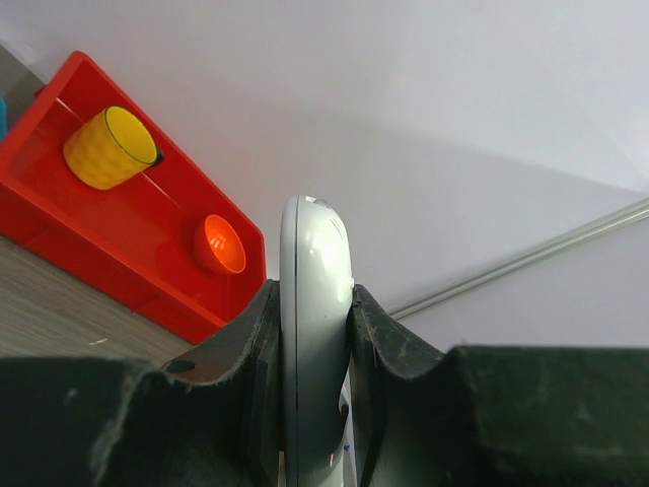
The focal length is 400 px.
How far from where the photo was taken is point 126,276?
454mm

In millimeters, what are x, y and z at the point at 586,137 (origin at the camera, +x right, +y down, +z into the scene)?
(525, -217, 790)

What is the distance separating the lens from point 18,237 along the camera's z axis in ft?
1.316

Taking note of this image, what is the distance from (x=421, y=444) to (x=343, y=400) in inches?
2.44

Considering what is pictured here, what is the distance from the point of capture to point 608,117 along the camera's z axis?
0.763m

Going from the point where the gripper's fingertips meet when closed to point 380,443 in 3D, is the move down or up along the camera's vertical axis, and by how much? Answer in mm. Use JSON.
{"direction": "down", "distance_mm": 17}

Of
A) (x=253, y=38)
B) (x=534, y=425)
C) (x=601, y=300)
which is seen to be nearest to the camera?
(x=534, y=425)

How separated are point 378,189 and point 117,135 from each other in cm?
48.5

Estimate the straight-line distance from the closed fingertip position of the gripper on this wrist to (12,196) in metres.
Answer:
0.350

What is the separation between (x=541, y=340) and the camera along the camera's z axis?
0.896m

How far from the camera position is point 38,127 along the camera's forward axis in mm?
500

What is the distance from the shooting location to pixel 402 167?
0.786m

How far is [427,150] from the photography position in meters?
0.766

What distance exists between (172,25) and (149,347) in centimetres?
44.6

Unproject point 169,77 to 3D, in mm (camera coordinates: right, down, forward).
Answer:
(-239, -258, 606)

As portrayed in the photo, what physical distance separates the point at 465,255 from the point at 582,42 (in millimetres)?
507

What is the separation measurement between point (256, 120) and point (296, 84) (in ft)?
0.301

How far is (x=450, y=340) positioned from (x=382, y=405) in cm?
101.2

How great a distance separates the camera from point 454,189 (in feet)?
2.763

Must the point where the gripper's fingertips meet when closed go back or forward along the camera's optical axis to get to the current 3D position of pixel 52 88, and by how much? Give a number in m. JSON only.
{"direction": "forward", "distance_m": 0.304}

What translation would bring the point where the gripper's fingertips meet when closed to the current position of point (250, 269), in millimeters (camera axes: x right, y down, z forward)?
(-137, 26, 602)

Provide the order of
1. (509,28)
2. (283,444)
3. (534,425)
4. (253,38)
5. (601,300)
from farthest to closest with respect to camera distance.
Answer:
(601,300)
(509,28)
(253,38)
(283,444)
(534,425)

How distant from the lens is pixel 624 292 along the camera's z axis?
2.848 ft

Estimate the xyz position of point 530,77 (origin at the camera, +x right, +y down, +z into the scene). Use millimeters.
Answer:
(359, -293, 687)

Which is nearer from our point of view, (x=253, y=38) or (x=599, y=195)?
(x=253, y=38)

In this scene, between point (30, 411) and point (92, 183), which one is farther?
point (92, 183)

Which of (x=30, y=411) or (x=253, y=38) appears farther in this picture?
(x=253, y=38)
